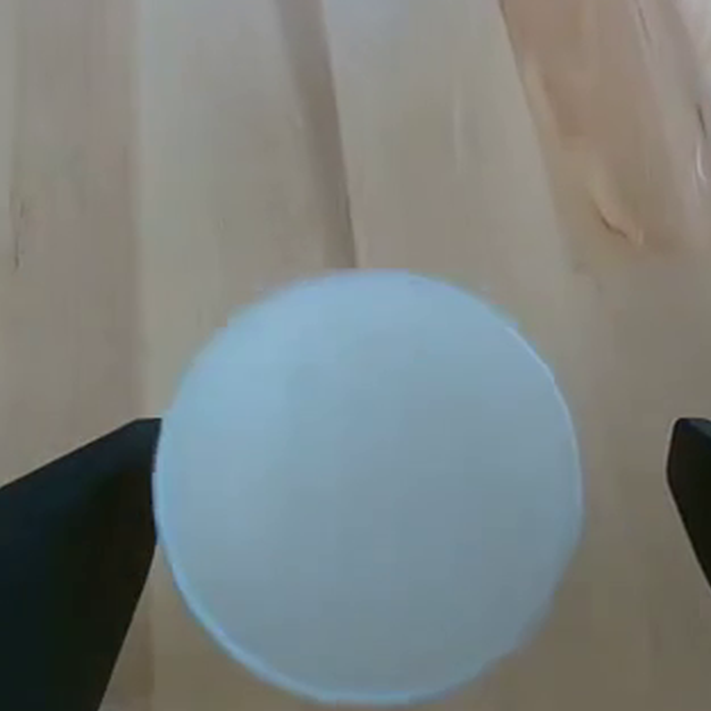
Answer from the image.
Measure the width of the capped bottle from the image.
4.7 centimeters

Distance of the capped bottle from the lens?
8.0 centimeters

